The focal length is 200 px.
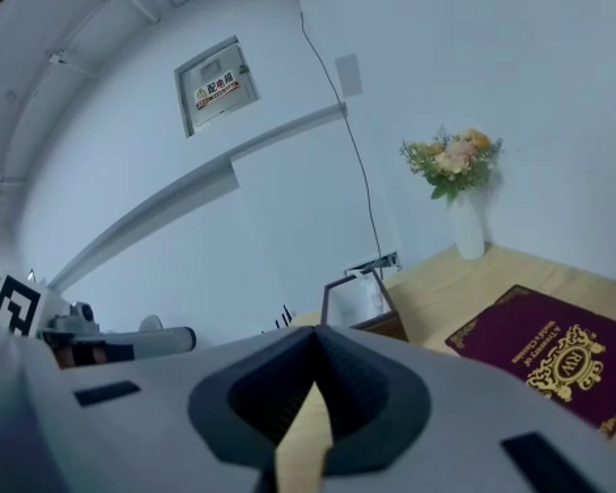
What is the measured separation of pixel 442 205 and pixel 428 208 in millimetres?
111

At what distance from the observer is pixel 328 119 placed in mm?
891

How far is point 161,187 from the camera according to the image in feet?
3.210

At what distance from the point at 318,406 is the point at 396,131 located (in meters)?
0.901

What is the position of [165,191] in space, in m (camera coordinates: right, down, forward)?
(-0.872, -0.319, 1.026)

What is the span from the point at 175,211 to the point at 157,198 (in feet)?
0.476

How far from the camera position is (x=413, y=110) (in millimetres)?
512

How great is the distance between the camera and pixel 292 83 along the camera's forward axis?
2.680 feet

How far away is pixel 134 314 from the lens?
1340 mm

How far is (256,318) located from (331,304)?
93.0 cm

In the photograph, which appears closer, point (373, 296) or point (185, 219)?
point (373, 296)

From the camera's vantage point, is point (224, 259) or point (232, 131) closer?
point (232, 131)

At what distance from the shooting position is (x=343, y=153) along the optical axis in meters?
0.913

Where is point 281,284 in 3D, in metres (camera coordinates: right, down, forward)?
(-0.141, 0.206, 1.062)

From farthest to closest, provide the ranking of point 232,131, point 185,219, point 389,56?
point 185,219, point 232,131, point 389,56

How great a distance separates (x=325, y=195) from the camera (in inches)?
37.72

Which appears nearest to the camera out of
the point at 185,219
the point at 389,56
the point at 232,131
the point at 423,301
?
the point at 423,301

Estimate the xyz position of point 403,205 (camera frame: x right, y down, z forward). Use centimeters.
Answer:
(47.0, -19.4, 90.0)

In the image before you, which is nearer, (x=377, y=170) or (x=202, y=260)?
(x=377, y=170)

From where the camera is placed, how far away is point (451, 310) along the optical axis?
32.1cm

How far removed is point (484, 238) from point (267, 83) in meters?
1.163

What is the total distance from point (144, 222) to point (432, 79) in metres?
1.740

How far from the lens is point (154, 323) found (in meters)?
1.067
